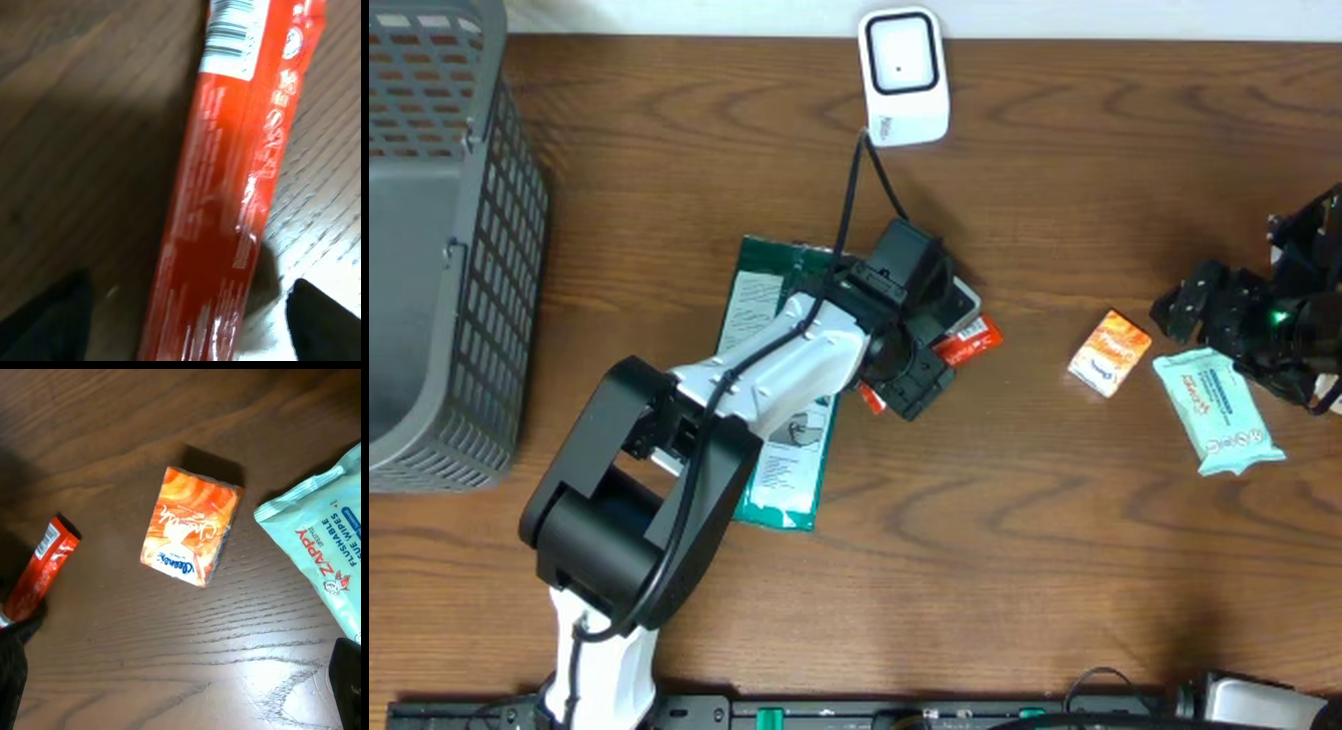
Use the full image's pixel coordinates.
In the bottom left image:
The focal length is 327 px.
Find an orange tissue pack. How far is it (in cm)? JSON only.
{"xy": [190, 528], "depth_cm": 22.1}
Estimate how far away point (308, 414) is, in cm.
21.1
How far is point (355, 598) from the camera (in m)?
0.196
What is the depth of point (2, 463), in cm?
31.5
